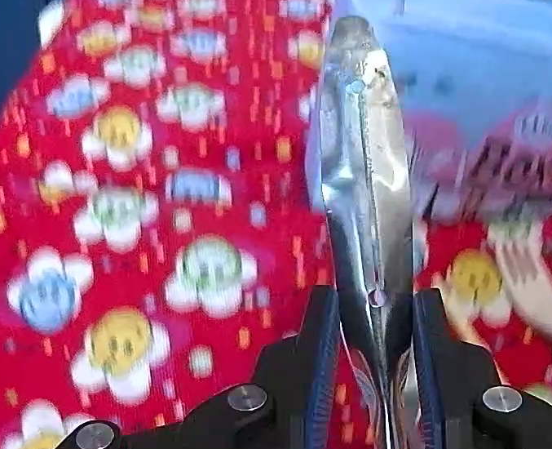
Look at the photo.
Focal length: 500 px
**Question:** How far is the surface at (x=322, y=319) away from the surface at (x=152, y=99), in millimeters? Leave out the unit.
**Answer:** 228

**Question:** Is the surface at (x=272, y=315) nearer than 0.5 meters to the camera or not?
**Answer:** yes

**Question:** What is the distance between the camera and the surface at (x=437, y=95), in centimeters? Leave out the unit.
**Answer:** 20.1

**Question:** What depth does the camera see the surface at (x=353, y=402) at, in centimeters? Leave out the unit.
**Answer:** 18.4

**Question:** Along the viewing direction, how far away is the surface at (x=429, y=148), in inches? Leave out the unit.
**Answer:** 8.7

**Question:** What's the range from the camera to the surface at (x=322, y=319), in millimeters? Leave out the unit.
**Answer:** 111

